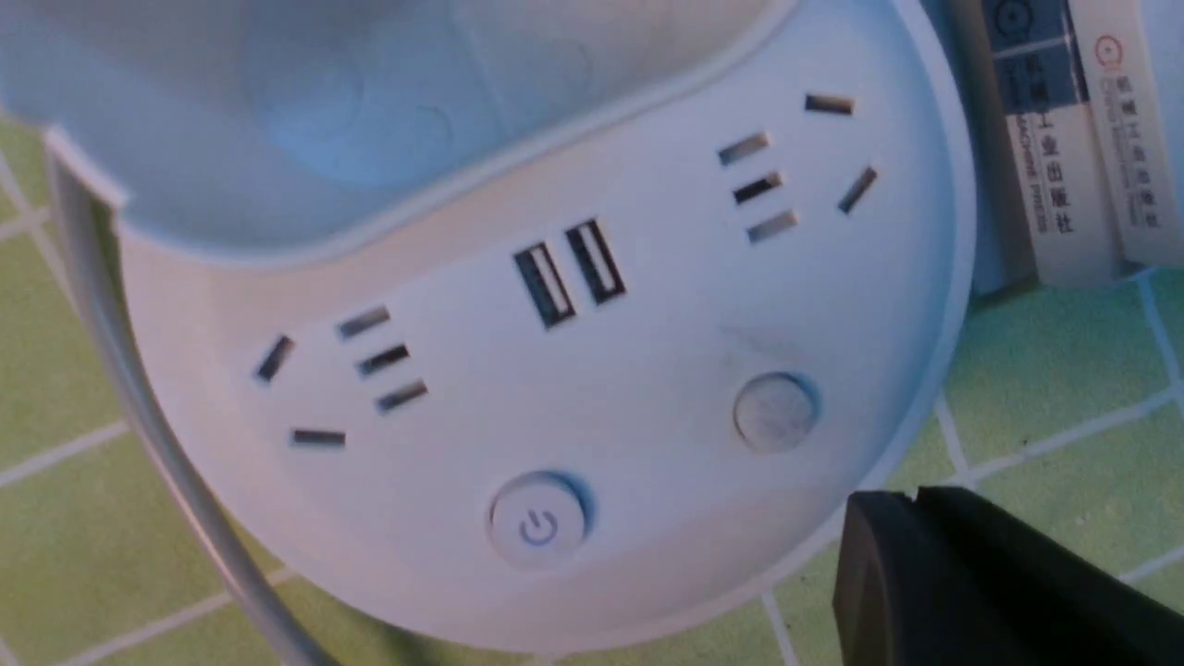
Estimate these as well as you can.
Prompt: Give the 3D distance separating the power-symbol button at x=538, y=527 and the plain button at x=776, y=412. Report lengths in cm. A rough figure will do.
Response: 4 centimeters

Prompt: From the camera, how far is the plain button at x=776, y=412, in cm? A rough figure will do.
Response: 14 centimeters

